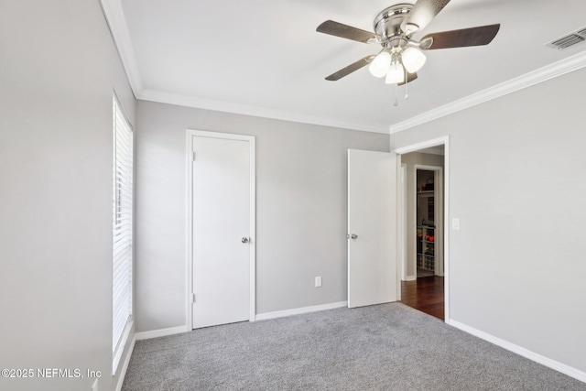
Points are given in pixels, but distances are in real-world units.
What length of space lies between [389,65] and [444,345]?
2574 millimetres

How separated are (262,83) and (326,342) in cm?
257

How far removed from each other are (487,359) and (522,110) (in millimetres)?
2254

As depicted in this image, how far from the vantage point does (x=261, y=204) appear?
333 centimetres

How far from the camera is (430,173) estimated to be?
6.36 m

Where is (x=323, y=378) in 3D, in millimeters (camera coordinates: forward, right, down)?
(2168, 237, 1413)

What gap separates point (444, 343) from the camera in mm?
2715

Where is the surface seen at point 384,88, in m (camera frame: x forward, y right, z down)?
(2.78, 0.90, -1.06)

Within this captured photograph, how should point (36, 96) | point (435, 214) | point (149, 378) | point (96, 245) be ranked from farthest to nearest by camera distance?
point (435, 214)
point (149, 378)
point (96, 245)
point (36, 96)

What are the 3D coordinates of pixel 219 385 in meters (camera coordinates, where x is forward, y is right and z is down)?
(2.09, -0.55, 1.41)

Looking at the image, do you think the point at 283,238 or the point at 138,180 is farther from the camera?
the point at 283,238

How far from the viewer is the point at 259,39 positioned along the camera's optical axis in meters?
1.97

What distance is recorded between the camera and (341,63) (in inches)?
90.5

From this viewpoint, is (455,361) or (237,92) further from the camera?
(237,92)

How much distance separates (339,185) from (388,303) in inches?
69.1

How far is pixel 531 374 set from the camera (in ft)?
7.34

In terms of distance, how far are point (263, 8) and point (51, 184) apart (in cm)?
144

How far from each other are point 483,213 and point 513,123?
90cm

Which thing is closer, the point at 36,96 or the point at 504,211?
the point at 36,96

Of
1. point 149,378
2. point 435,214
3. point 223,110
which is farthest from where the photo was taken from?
point 435,214

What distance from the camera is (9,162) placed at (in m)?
0.71

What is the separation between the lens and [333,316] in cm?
339

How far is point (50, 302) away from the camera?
940mm
